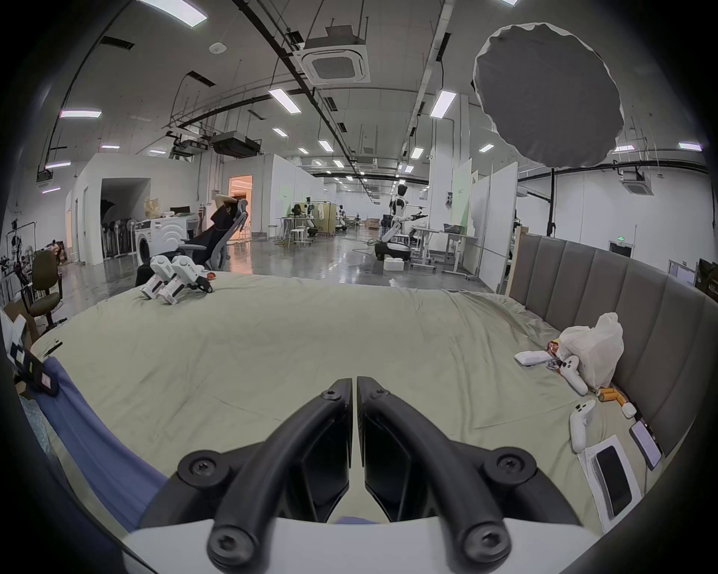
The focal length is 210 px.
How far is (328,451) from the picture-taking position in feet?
0.223

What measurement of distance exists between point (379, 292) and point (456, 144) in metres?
6.195

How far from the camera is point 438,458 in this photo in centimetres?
4.6

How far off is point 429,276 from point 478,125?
5.650 metres

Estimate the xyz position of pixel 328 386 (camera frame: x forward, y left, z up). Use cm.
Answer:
(37.7, 6.0, -19.0)

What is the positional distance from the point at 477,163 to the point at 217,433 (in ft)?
25.808

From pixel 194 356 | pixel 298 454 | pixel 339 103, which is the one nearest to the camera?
pixel 298 454

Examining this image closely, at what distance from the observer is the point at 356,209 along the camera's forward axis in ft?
22.717

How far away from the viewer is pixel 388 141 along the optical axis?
254.79 inches

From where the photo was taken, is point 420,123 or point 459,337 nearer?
point 459,337

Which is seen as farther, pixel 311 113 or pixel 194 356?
pixel 311 113

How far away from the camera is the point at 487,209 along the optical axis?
2.826 m

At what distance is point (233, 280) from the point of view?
0.923 meters

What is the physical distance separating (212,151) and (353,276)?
22.995 feet

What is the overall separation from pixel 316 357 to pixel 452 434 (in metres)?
0.326

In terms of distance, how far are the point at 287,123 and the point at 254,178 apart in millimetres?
2227

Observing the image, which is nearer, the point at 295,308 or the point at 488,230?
the point at 295,308

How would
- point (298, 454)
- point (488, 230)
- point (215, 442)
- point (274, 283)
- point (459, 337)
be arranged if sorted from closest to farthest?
point (298, 454) < point (215, 442) < point (459, 337) < point (274, 283) < point (488, 230)

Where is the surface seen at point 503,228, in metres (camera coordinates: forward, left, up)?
(2.269, -1.865, 0.759)

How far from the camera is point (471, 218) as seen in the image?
10.882 ft

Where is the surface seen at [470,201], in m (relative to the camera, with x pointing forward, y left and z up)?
(3.158, -1.913, 1.493)

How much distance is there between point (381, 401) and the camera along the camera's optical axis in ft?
0.245

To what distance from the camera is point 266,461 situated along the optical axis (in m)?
0.044
